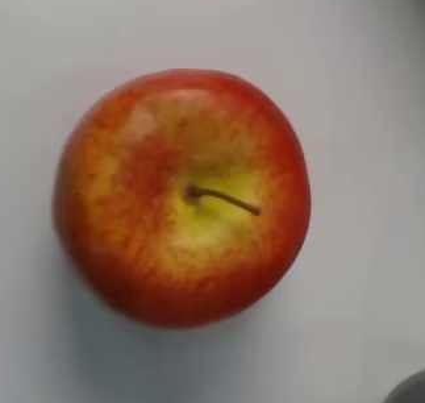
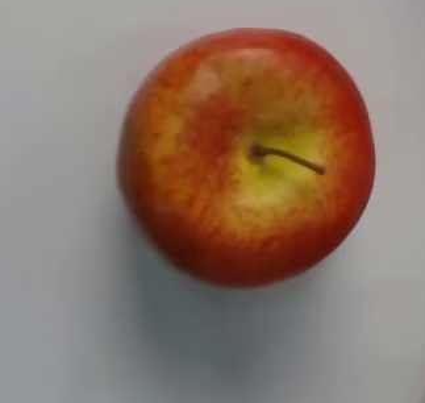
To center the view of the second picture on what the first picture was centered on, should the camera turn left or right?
right
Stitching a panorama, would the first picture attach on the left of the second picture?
no
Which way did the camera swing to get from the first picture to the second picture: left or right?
left
